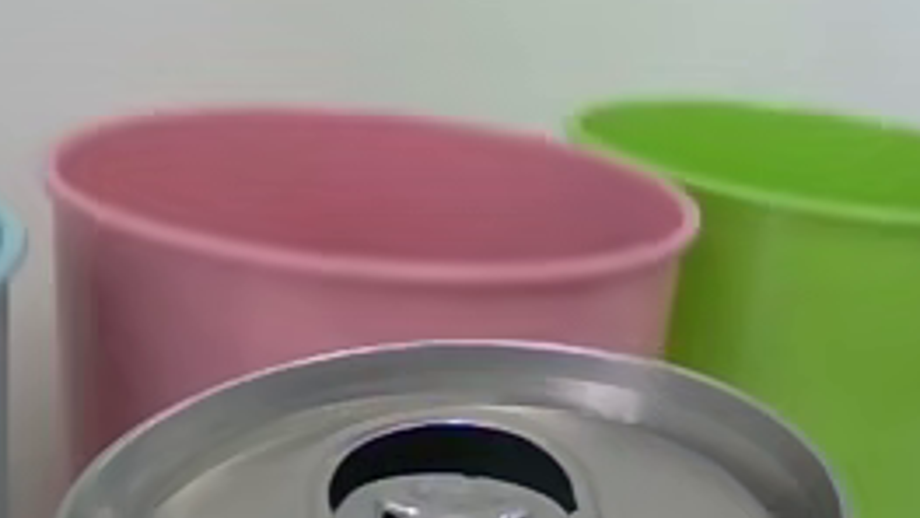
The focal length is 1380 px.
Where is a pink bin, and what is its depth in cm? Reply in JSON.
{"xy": [166, 257], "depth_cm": 28.6}
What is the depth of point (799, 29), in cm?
61.5
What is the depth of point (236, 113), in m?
0.405
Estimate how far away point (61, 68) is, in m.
0.432
